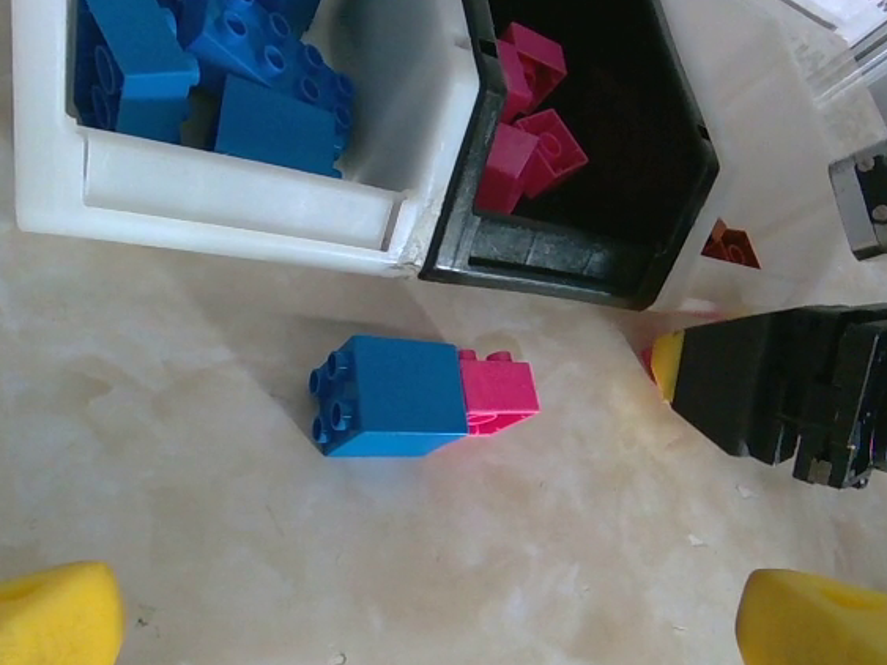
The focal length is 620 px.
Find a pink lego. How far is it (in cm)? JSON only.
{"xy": [500, 390], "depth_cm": 21.4}
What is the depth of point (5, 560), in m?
0.155
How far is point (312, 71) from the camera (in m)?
0.224
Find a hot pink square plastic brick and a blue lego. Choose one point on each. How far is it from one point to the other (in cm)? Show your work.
Hot pink square plastic brick: pixel (558, 158), depth: about 29.6 cm
Blue lego: pixel (388, 394), depth: about 19.1 cm
Gap in the image plane: about 13.3 cm
Depth gap = 29.6 - 19.1 = 10.5 cm
Distance = sqrt(gap in the image plane^2 + depth gap^2) = sqrt(13.3^2 + 10.5^2) = 16.9 cm
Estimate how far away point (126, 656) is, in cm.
16.0
